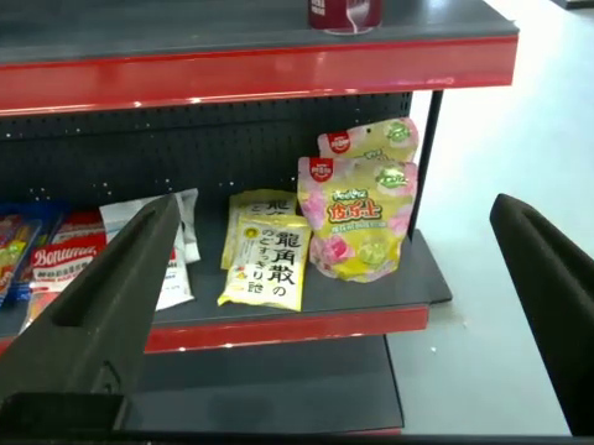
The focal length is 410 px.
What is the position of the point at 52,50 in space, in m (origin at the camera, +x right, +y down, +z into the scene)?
(-0.201, -0.143, 0.343)

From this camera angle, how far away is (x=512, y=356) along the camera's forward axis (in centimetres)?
113.2

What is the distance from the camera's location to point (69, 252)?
68.5cm

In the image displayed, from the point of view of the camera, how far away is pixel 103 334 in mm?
81

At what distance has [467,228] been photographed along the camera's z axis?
145.5 centimetres

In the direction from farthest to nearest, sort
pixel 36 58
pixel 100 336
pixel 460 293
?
pixel 460 293
pixel 36 58
pixel 100 336

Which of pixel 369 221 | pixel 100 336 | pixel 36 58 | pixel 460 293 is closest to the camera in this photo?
pixel 100 336

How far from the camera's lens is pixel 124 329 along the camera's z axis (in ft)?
0.299

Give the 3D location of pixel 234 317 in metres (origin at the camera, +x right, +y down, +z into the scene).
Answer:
(-0.094, 0.147, 0.633)

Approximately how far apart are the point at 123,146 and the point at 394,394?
785mm

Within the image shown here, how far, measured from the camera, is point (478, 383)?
108.1 cm

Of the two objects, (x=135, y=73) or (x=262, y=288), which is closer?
(x=135, y=73)

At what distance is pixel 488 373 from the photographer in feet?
3.606

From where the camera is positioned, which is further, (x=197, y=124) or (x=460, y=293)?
(x=460, y=293)

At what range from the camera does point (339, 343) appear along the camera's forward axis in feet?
3.358

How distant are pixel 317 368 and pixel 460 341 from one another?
455 mm

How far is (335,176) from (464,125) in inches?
58.88

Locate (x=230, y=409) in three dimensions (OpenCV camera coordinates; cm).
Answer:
(-14.7, 42.7, 93.1)

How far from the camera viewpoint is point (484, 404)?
1.047 meters

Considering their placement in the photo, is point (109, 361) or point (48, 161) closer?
point (109, 361)

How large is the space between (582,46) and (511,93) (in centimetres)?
75.2

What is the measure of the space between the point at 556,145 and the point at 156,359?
1.789 meters

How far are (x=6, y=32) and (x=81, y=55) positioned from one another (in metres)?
0.116
